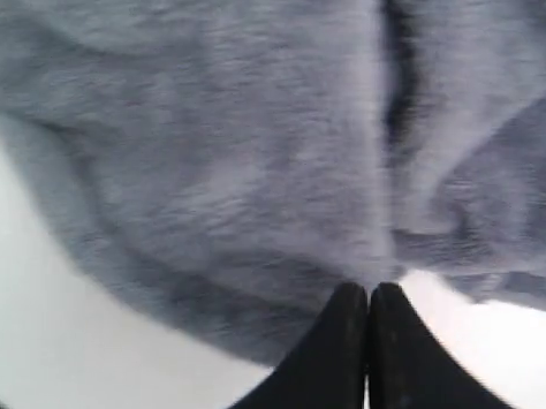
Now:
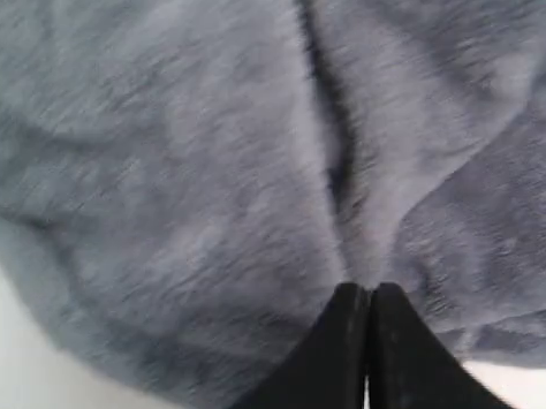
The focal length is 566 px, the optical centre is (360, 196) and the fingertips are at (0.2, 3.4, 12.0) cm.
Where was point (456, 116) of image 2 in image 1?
[533, 64]
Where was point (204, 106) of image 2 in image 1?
[255, 35]
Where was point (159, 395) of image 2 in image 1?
[186, 334]
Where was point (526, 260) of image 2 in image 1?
out of view
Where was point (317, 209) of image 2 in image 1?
[369, 161]
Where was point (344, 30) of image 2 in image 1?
out of view
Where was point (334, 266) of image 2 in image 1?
[379, 220]
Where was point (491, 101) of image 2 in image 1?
out of view
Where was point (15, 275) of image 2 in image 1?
[30, 182]
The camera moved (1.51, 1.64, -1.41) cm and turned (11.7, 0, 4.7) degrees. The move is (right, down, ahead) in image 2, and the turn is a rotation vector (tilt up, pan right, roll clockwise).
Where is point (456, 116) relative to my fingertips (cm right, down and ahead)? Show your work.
Match in image 1: (533, 64)
Lens distortion: small
With the camera's turn undone = (533, 64) rotated by (-11.7, 0, -4.7) degrees = (522, 169)
Disparity in x = 522 - 456 = 66 px
Pixels from centre = 522 - 360 = 162 px
Depth = (focal length * move right - pixels from centre * move ahead) / disparity = (566 * 1.51 - 162 * (-1.41)) / 66 = (854.66 - (-228.42)) / 66 = 1083.08 / 66 = 16.4 cm
Right of the camera = (x - centre x) * depth / focal length = (456 - 360) * 16.4 / 566 = 2.8 cm
Down from the camera = (y - centre y) * depth / focal length = (116 - 196) * 16.4 / 566 = -2.3 cm
Offset = (right, down, depth) - fingertips = (2.8, -2.3, 16.4) - (0.2, 3.4, 12.0) = (2.6, -5.7, 4.4) cm
If I closed now, would that point be between the fingertips? no
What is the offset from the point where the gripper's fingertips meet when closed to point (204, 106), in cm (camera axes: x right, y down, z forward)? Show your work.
Match in image 1: (255, 35)
Lens distortion: small
With the camera's turn undone = (255, 35) rotated by (-11.7, 0, -4.7) degrees = (251, 163)
Disparity in y = 163 - 106 = 57 px
Pixels from centre = 163 - 196 = -33 px
Depth = (focal length * move down - pixels from centre * move ahead) / disparity = (566 * 1.64 - (-33) * (-1.41)) / 57 = (928.24 - 46.53) / 57 = 881.71 / 57 = 15.5 cm
Right of the camera = (x - centre x) * depth / focal length = (204 - 360) * 15.5 / 566 = -4.3 cm
Down from the camera = (y - centre y) * depth / focal length = (106 - 196) * 15.5 / 566 = -2.5 cm
Offset = (right, down, depth) - fingertips = (-4.3, -2.5, 15.5) - (0.2, 3.4, 12.0) = (-4.5, -5.9, 3.5) cm
If I closed now, would that point be between the fingertips? no
